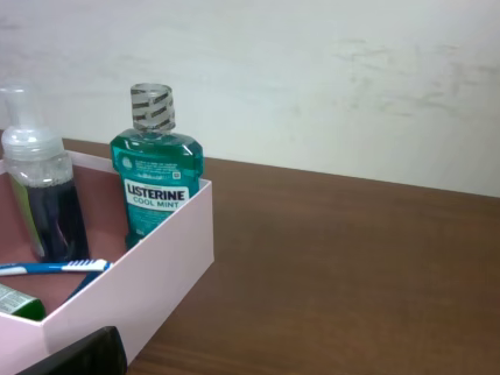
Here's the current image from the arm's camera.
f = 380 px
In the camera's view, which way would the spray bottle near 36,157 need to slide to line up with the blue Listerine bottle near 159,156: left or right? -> right
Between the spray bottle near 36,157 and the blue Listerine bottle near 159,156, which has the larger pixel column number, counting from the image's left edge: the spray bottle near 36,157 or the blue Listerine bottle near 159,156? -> the blue Listerine bottle
